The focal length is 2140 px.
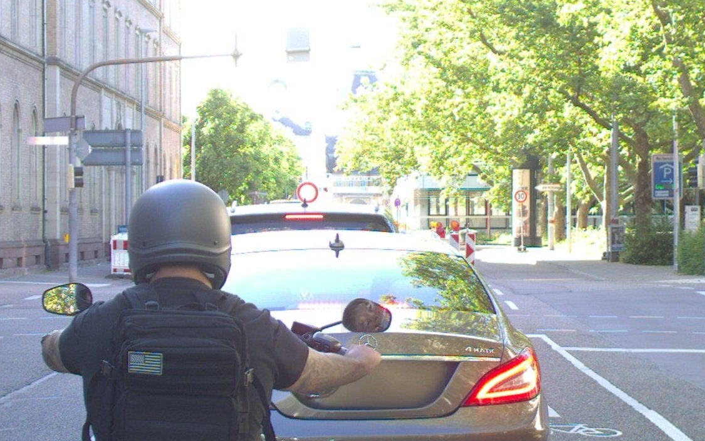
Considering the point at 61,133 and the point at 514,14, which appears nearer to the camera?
the point at 61,133

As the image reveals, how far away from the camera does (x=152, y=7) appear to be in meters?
80.1

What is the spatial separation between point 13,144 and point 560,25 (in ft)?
83.2

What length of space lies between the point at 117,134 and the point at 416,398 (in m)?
56.2

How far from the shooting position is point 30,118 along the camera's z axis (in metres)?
55.3

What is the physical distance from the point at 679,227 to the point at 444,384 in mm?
62781

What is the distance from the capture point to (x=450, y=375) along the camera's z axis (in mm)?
9205

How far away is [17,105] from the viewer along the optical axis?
53.9m

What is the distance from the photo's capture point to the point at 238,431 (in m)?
4.89

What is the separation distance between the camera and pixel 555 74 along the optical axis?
72.8 m

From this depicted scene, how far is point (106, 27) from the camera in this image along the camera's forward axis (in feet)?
221

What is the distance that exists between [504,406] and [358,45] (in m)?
42.9

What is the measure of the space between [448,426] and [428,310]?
34.3 inches

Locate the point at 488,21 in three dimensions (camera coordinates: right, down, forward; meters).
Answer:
(4.82, -7.04, 76.15)

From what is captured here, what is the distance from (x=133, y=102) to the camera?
243 ft

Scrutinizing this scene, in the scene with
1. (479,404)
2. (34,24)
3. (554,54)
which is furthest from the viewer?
(554,54)

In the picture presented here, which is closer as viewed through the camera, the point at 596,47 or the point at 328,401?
the point at 328,401

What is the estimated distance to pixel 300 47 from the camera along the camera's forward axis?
5188 cm

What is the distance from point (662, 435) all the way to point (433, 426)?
6.14 metres

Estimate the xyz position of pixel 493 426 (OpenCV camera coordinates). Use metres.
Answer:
(0.60, 0.88, 9.16)

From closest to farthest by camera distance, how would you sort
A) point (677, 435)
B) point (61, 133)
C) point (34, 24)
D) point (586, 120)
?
point (677, 435) < point (34, 24) < point (61, 133) < point (586, 120)

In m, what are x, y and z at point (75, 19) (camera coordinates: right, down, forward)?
(-7.87, -5.68, 60.97)
